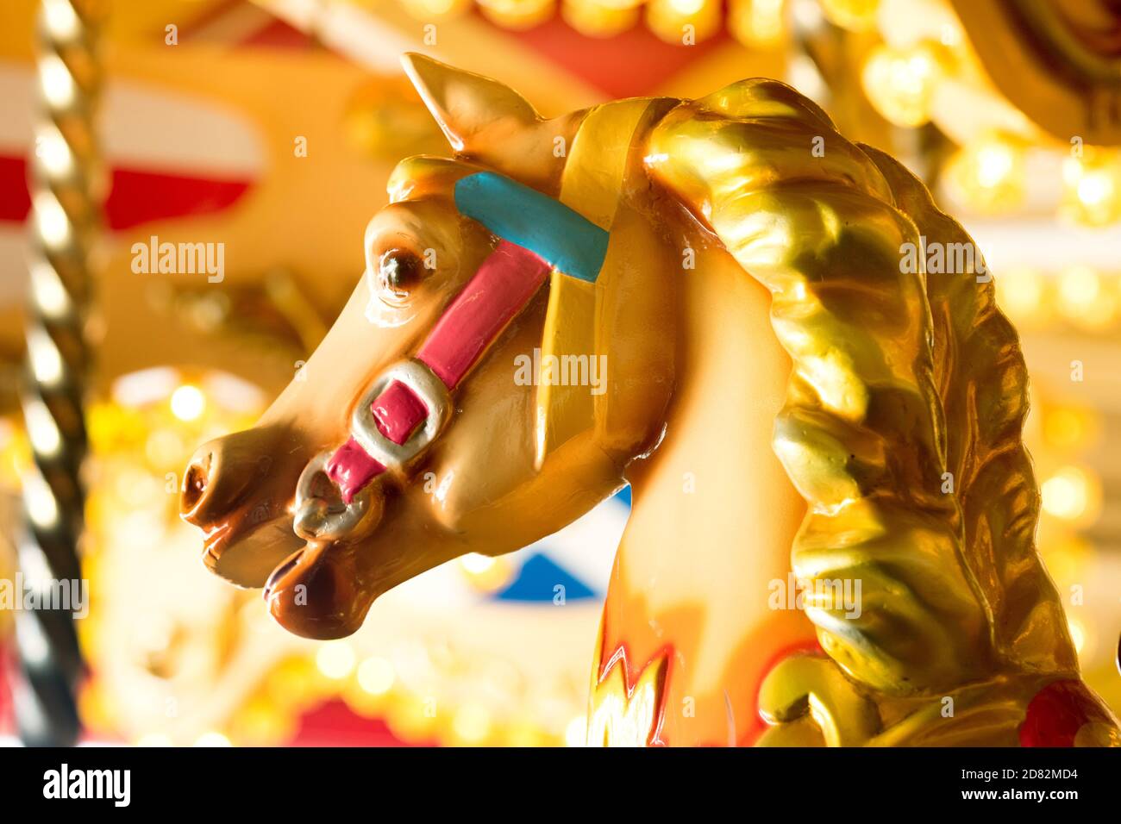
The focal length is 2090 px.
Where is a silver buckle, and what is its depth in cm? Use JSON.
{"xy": [422, 435], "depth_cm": 152.6}
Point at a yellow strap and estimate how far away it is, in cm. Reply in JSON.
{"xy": [570, 291], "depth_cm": 151.9}
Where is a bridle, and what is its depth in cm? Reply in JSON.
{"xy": [447, 350], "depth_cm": 153.4}
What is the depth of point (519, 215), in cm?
153.5
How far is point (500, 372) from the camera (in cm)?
154.2
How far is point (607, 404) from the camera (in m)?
1.52
